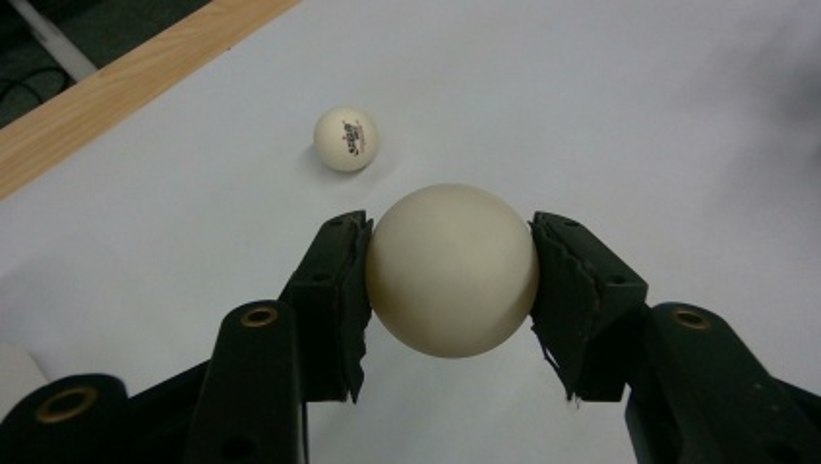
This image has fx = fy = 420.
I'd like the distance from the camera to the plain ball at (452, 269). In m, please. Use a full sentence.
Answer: The plain ball at (452, 269) appears at a camera distance of 0.085 meters.
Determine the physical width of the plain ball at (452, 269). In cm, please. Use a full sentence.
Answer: The width of the plain ball at (452, 269) is 3.8 centimeters.
